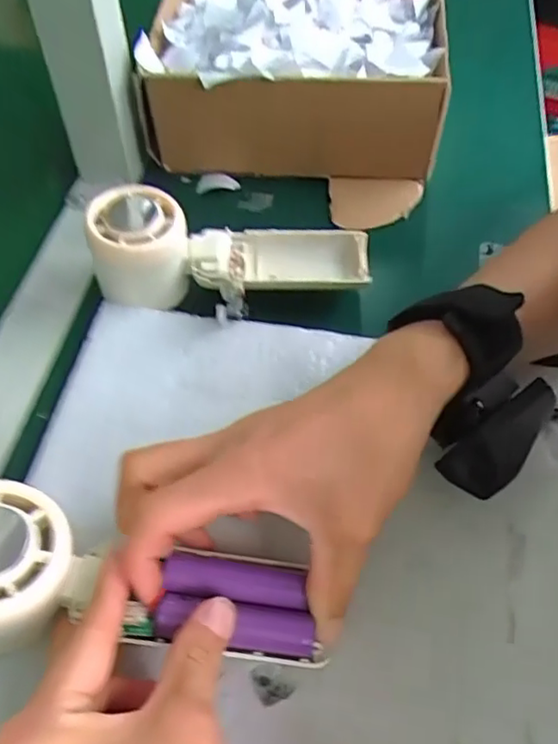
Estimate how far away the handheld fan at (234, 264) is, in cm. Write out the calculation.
Endpoints: (87, 242), (370, 273)
Physical span ≈ 16.8 cm
Span in pixels = √((370 − 87)² + (273 − 242)²) = 285 px
Focal length ≈ 610 px
Distance = focal length × physical span ÷ span in pixels = 610 × 16.8 ÷ 285 = 36.0 cm
